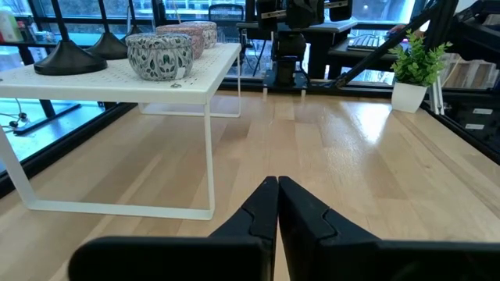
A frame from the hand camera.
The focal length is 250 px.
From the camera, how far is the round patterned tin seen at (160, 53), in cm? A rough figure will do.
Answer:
23
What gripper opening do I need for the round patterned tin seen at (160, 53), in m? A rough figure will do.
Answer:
0.04
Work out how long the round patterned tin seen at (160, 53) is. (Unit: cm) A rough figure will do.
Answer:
6
